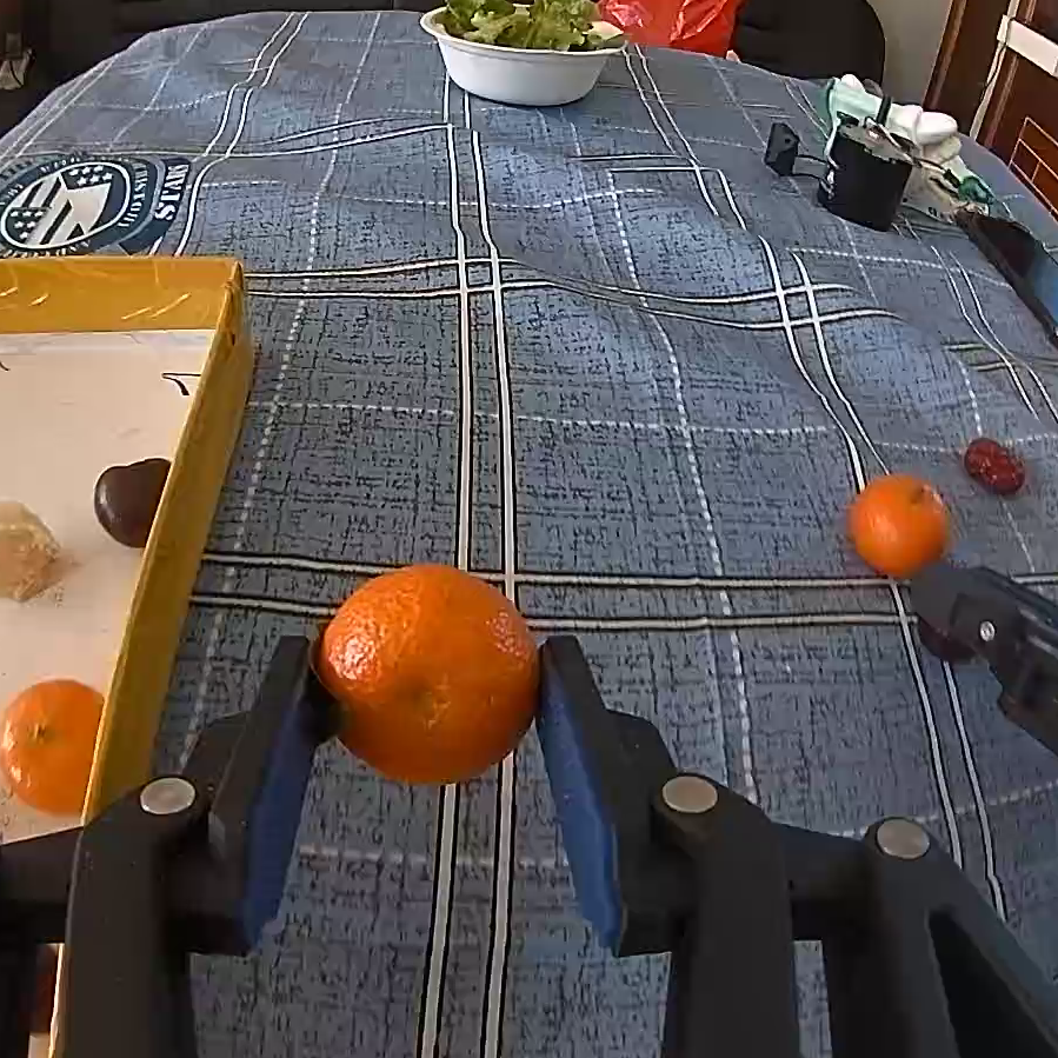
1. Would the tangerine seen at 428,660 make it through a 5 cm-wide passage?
yep
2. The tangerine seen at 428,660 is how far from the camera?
Approximately 10.6 cm.
